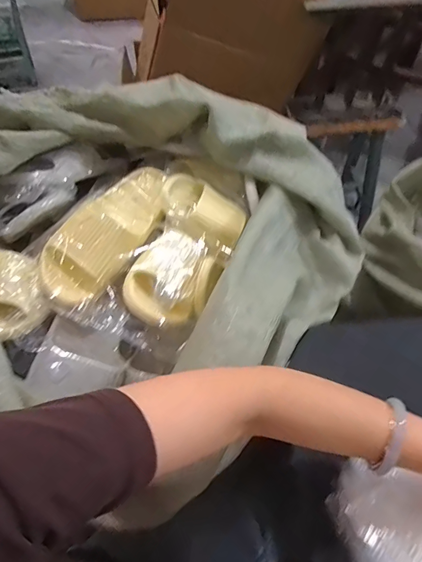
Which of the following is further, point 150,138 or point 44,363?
point 150,138

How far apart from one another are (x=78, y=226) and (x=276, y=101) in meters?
1.138

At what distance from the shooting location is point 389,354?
23.52 inches

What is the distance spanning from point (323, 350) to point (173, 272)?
1.021ft

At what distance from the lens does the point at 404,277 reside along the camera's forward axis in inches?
28.20

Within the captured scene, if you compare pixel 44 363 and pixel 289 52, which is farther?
pixel 289 52

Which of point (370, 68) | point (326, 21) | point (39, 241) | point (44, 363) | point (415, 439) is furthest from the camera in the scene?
point (370, 68)

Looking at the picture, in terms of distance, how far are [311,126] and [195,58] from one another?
0.438 m

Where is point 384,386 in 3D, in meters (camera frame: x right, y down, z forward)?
(0.274, 0.166, 0.598)

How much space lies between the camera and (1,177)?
0.522 m

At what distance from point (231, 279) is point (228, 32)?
1.147m

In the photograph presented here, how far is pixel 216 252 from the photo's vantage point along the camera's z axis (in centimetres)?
51.4

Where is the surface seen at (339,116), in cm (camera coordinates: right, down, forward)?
(43.0, -55.2, 126.8)

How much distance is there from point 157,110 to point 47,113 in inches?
6.58

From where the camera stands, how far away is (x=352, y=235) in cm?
56.5

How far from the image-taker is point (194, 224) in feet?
1.768

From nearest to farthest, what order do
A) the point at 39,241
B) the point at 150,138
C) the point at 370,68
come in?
the point at 39,241
the point at 150,138
the point at 370,68

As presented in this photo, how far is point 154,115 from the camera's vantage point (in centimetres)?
57.2

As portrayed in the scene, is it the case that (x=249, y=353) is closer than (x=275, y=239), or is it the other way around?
(x=249, y=353)

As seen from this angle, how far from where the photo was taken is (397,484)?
0.363 metres

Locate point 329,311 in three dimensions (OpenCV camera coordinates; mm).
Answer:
(166, 42, 529)

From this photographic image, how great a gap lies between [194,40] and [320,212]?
0.847 meters

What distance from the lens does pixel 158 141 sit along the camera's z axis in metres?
0.615
